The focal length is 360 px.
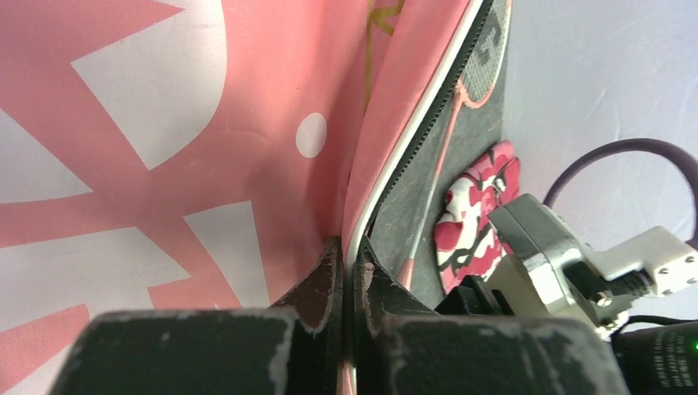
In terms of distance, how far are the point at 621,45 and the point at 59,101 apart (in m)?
0.66

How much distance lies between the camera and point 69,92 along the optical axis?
126 mm

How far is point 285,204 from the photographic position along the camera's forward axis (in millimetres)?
201

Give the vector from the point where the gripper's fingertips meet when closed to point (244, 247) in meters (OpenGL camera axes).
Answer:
(-0.059, -0.008, -0.046)

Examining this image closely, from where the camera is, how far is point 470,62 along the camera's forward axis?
1.476 ft

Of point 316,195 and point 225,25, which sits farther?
point 316,195

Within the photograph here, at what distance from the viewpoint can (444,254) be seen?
448 mm

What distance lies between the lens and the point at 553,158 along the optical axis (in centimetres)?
60.9

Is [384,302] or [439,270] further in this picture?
[439,270]

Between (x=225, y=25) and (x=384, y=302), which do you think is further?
(x=225, y=25)

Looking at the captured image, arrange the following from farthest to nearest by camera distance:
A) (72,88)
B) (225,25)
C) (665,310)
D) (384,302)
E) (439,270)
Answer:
1. (665,310)
2. (439,270)
3. (225,25)
4. (72,88)
5. (384,302)

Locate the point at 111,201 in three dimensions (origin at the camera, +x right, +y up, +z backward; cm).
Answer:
(-10.1, -0.1, -14.6)

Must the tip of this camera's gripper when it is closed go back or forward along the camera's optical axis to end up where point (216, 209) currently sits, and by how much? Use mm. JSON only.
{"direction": "forward", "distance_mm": 29}

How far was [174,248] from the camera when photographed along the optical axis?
17.0 cm

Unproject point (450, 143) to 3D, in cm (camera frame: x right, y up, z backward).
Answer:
(12.1, 6.9, -44.8)

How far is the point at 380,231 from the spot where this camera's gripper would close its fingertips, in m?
0.20

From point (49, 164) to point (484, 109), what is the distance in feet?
1.69

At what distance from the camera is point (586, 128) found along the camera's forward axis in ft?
1.86

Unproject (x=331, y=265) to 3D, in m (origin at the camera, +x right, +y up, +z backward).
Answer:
(-0.007, -0.020, -0.107)

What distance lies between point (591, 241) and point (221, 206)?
2.115 ft

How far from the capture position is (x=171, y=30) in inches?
5.62

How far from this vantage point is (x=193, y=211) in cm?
17.1

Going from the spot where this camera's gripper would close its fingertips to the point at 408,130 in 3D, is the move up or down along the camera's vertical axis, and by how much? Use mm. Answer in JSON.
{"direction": "up", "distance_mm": 40}

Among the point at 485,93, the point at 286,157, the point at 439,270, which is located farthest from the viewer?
the point at 485,93

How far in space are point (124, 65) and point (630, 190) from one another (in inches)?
26.49

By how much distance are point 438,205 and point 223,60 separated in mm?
338

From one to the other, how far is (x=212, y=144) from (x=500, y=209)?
5.47 inches
